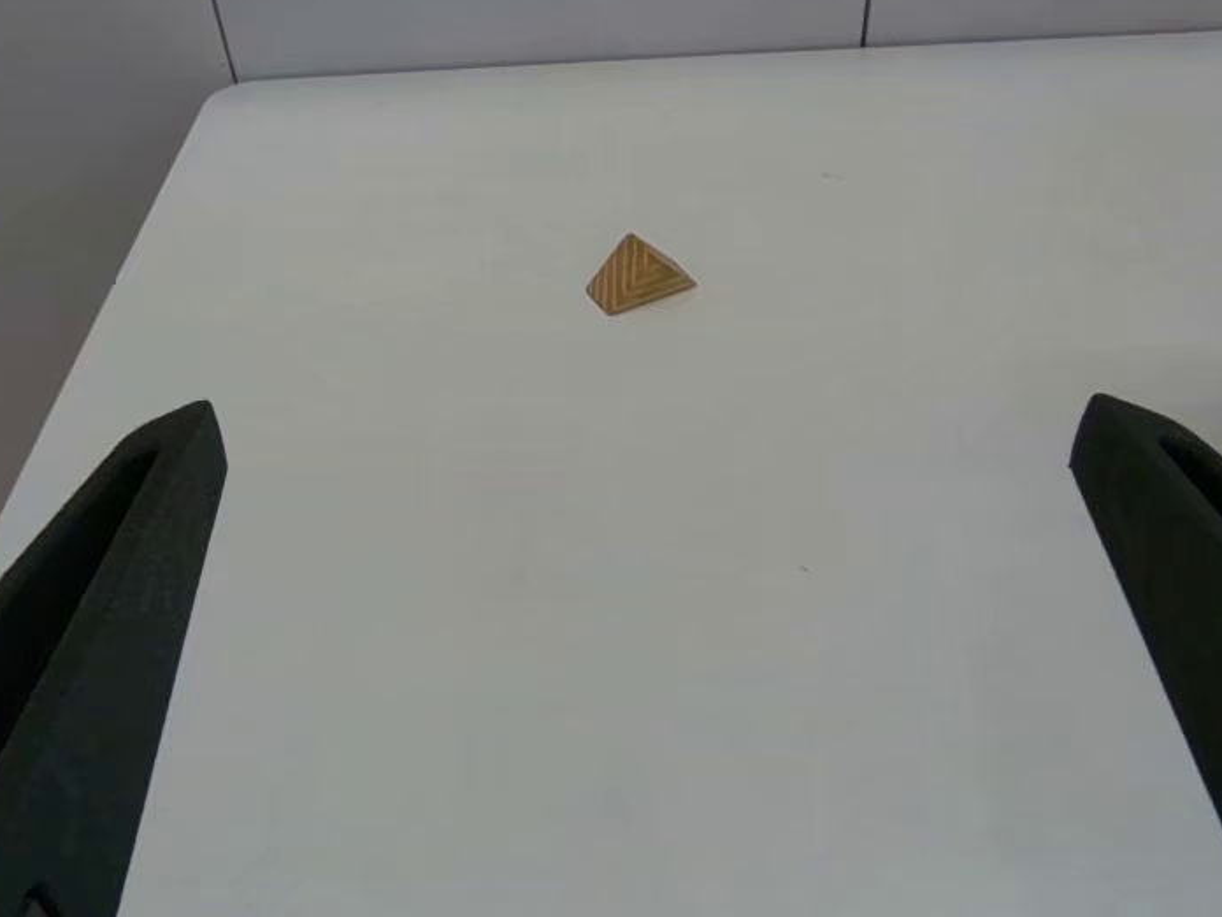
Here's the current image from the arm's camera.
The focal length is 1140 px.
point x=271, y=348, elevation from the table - 0 centimetres
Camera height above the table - 31 centimetres
